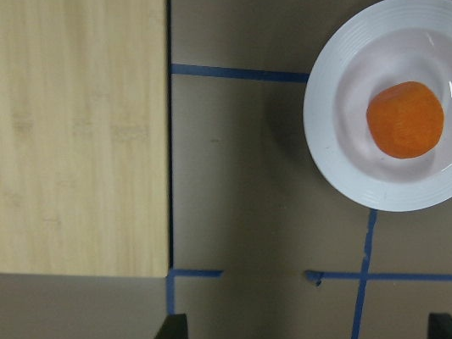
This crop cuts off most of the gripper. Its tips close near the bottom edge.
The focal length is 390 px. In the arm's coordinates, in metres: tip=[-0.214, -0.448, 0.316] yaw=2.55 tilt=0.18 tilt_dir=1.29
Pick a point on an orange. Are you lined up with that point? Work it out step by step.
Orange: at (405, 117)
Going straight down, the gripper lands at: (269, 159)
Error right in the picture ≈ 0.140 m
Error up in the picture ≈ 0.053 m
Picture right, in the arm's axes = (cos(yaw), sin(yaw)) = (cos(2.55), sin(2.55)) = (-0.830, 0.558)
Picture up, in the arm's axes = (-sin(yaw), cos(yaw)) = (-0.558, -0.830)
Move = error right * picture right + error up * picture up = 0.140 * (-0.830, 0.558) + 0.053 * (-0.558, -0.830) = (-0.146, 0.034) m
New position = tip + move = (-0.214, -0.448) + (-0.146, 0.034) = (-0.360, -0.414) m
Distance to move = sqrt((-0.146)^2 + 0.034^2) = 0.150 m
Lined up (within 0.02 m)? 0.150 >= 0.02, so no
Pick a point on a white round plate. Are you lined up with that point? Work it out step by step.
White round plate: at (425, 39)
Going straight down, the gripper lands at: (269, 159)
Error right in the picture ≈ 0.172 m
Error up in the picture ≈ 0.133 m
Picture right, in the arm's axes = (cos(yaw), sin(yaw)) = (cos(2.55), sin(2.55)) = (-0.830, 0.558)
Picture up, in the arm's axes = (-sin(yaw), cos(yaw)) = (-0.558, -0.830)
Move = error right * picture right + error up * picture up = 0.172 * (-0.830, 0.558) + 0.133 * (-0.558, -0.830) = (-0.217, -0.014) m
New position = tip + move = (-0.214, -0.448) + (-0.217, -0.014) = (-0.431, -0.462) m
Distance to move = sqrt((-0.217)^2 + (-0.014)^2) = 0.217 m
Lined up (within 0.02 m)? 0.217 >= 0.02, so no
